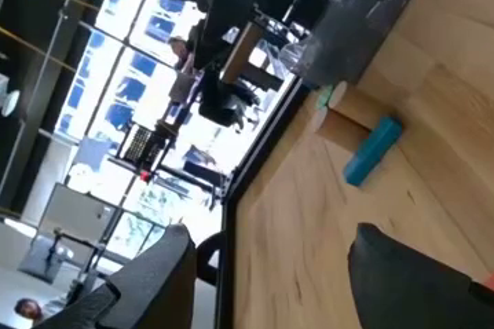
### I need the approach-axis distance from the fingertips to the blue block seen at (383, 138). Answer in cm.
29.1

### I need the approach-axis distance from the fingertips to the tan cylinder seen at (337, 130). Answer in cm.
35.4

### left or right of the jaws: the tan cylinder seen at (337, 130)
right

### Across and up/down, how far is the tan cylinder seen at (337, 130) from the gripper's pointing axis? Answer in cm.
right 10.1, then down 6.3

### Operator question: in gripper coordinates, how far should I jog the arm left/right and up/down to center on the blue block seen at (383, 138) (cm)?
right 12.7, then down 5.4

